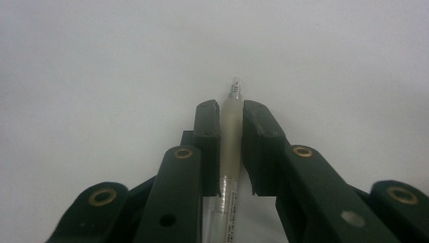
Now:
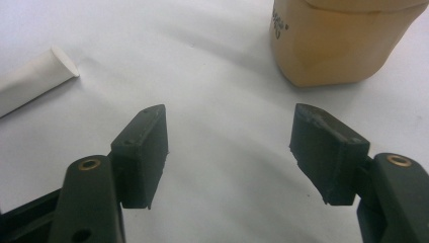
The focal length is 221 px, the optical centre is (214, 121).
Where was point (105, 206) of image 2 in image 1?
on the gripper
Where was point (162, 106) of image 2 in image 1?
moved
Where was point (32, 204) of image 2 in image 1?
on the gripper
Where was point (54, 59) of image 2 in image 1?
out of view
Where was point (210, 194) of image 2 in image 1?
out of view
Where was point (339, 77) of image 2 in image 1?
out of view
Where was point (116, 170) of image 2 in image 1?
on the gripper
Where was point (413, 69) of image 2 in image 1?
out of view
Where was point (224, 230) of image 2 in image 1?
out of view
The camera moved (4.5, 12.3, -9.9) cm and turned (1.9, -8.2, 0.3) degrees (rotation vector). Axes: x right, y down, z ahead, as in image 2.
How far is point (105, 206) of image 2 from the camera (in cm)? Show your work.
Match in image 1: it moves with the camera, so can't triangulate
Estimated depth ≈ 5.3 cm
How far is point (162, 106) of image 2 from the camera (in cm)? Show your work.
Match in image 1: it moved, so can't triangulate
Estimated depth ≈ 9.9 cm
